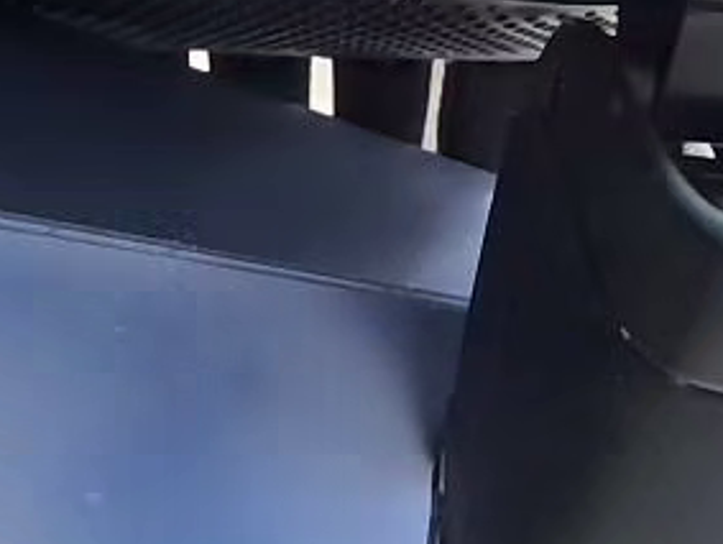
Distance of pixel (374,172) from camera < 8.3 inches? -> Yes
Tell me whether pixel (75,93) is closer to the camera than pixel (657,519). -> No
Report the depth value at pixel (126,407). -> 4 inches
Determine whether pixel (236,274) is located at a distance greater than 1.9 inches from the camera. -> Yes
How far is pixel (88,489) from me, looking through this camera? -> 4 inches
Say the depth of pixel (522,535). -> 3 inches
